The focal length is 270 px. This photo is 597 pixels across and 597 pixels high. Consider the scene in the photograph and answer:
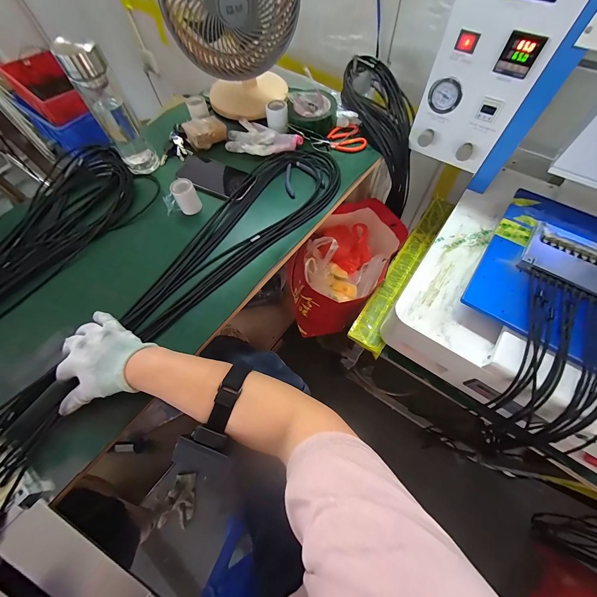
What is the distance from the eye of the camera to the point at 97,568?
1.250ft

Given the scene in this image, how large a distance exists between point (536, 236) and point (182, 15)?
27.51 inches

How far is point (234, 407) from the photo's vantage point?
0.32 m

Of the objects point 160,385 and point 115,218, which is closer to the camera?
point 160,385

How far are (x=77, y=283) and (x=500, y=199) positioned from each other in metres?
0.88

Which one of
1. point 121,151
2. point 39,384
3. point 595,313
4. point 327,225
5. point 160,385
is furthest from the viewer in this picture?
point 327,225

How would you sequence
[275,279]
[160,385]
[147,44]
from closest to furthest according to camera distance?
[160,385] < [275,279] < [147,44]

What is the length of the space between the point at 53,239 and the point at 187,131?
1.098ft

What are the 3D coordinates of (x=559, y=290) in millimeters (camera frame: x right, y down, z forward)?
(410, -12, 423)

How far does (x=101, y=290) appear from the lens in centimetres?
56.7

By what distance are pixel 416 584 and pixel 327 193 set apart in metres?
0.52

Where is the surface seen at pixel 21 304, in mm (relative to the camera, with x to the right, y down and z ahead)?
(-463, 10, 451)

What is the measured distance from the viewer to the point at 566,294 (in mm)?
418

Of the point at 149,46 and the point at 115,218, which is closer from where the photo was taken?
the point at 115,218

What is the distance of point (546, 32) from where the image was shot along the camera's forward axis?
37.6 centimetres

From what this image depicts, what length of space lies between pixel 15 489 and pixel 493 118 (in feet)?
2.89

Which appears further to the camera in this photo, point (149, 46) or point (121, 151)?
point (149, 46)

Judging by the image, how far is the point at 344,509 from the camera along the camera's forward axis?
0.19 m

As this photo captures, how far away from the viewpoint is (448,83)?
483 millimetres

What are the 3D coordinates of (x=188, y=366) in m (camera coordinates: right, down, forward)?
(-0.130, 0.080, 0.318)

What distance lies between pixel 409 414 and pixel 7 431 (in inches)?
38.38

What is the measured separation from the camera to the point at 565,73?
1.306 feet

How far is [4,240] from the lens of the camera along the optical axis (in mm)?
495
